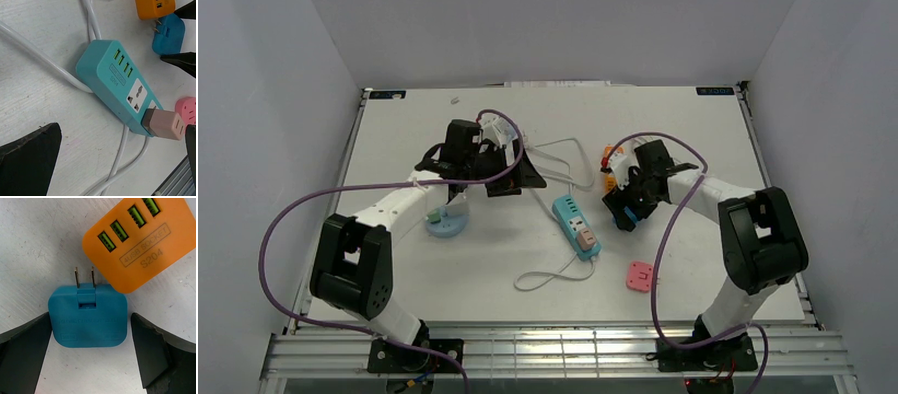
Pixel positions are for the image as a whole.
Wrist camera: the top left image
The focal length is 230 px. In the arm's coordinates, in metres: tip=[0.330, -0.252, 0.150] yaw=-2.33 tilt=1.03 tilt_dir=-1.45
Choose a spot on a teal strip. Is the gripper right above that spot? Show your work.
Teal strip: pixel (114, 78)
Spot straight below the gripper: (35, 106)
Gap right in the picture ≈ 0.068 m
Gap up in the picture ≈ 0.027 m
Picture right, in the arm's axes = (cos(yaw), sin(yaw)) = (cos(-2.33), sin(-2.33)) = (-0.688, -0.725)
Picture up, in the arm's axes = (-sin(yaw), cos(yaw)) = (0.725, -0.688)
Move = gap right * picture right + gap up * picture up = 0.068 * (-0.688, -0.725) + 0.027 * (0.725, -0.688) = (-0.027, -0.068) m
New position = tip + move = (0.330, -0.252) + (-0.027, -0.068) = (0.303, -0.320) m
Length of the move = sqrt((-0.027)^2 + (-0.068)^2) = 0.073 m
Lined up (within 0.02 m)? 0.073 >= 0.02, so no
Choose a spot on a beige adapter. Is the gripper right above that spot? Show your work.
Beige adapter: pixel (164, 125)
Spot straight below the gripper: (35, 106)
Gap right in the picture ≈ 0.128 m
Gap up in the picture ≈ -0.032 m
Picture right, in the arm's axes = (cos(yaw), sin(yaw)) = (cos(-2.33), sin(-2.33)) = (-0.688, -0.725)
Picture up, in the arm's axes = (-sin(yaw), cos(yaw)) = (0.725, -0.688)
Move = gap right * picture right + gap up * picture up = 0.128 * (-0.688, -0.725) + (-0.032) * (0.725, -0.688) = (-0.111, -0.071) m
New position = tip + move = (0.330, -0.252) + (-0.111, -0.071) = (0.219, -0.323) m
Length of the move = sqrt((-0.111)^2 + (-0.071)^2) = 0.132 m
Lined up (within 0.02 m)? 0.132 >= 0.02, so no
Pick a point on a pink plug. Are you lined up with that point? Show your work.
Pink plug: pixel (188, 108)
Spot straight below the gripper: (35, 106)
Gap right in the picture ≈ 0.281 m
Gap up in the picture ≈ -0.038 m
Picture right, in the arm's axes = (cos(yaw), sin(yaw)) = (cos(-2.33), sin(-2.33)) = (-0.688, -0.725)
Picture up, in the arm's axes = (-sin(yaw), cos(yaw)) = (0.725, -0.688)
Move = gap right * picture right + gap up * picture up = 0.281 * (-0.688, -0.725) + (-0.038) * (0.725, -0.688) = (-0.221, -0.178) m
New position = tip + move = (0.330, -0.252) + (-0.221, -0.178) = (0.109, -0.430) m
Length of the move = sqrt((-0.221)^2 + (-0.178)^2) = 0.284 m
Lined up (within 0.02 m)? 0.284 >= 0.02, so no
